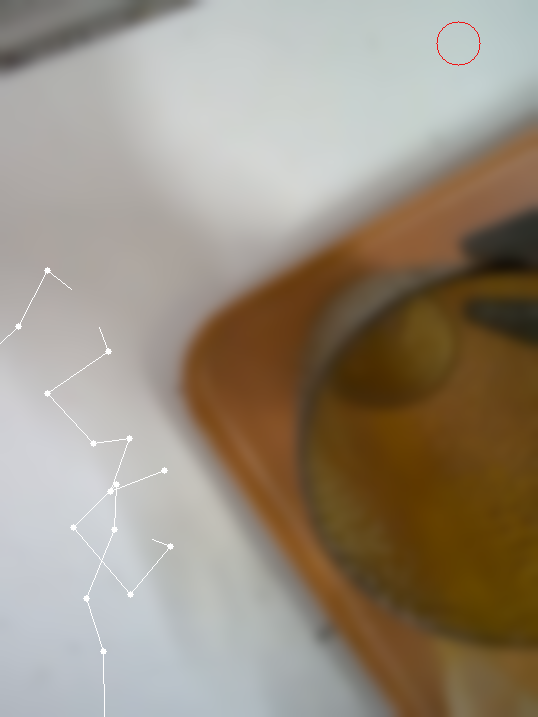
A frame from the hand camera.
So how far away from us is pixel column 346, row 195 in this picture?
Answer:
Pixel column 346, row 195 is at a depth of 7.0 in.
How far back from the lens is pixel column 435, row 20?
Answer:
The picture puts pixel column 435, row 20 at a depth of 6.3 in.
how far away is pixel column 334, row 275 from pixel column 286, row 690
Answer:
The distance separating pixel column 286, row 690 and pixel column 334, row 275 is roughly 7.5 in.
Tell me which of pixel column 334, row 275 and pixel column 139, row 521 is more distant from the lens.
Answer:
Of pixel column 334, row 275 and pixel column 139, row 521, the one farther from the camera is pixel column 139, row 521.
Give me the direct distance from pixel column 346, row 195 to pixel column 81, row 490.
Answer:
Measured in 3D, the distance from pixel column 346, row 195 to pixel column 81, row 490 is 6.5 in.
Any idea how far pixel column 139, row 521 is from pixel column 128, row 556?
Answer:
A straight line from pixel column 139, row 521 to pixel column 128, row 556 would be 0.7 in long.
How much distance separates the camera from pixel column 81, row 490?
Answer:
Measured from the camera, pixel column 81, row 490 is 8.2 in away.
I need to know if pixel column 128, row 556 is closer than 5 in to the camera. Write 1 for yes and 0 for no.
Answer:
0
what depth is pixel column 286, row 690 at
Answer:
From the viewpoint of this photo, pixel column 286, row 690 is 9.5 in away.
